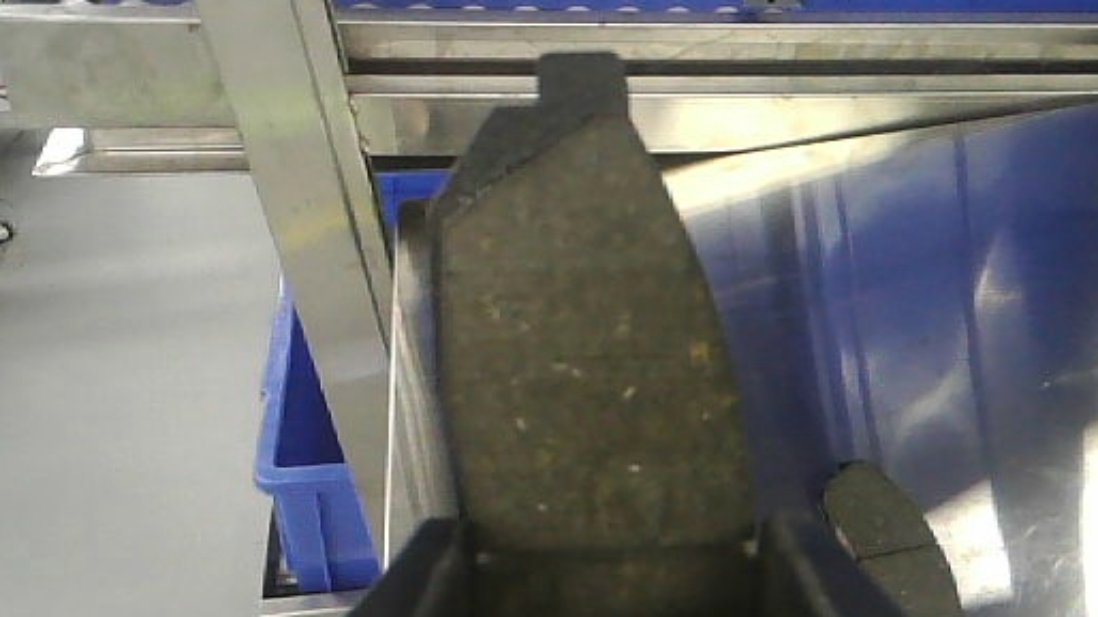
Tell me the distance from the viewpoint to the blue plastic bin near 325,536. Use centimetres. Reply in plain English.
90.6 centimeters from the camera.
